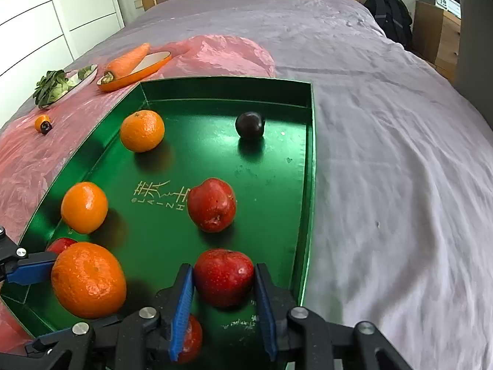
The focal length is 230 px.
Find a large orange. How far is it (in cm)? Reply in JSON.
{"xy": [88, 279], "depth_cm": 9.8}
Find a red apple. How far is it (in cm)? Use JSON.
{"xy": [224, 277], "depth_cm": 10.9}
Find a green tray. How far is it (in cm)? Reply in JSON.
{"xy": [222, 83], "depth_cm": 23.3}
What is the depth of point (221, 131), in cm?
21.7
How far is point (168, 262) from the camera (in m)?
0.147
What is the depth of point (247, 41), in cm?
32.2
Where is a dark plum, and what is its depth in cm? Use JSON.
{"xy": [249, 124], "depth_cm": 18.7}
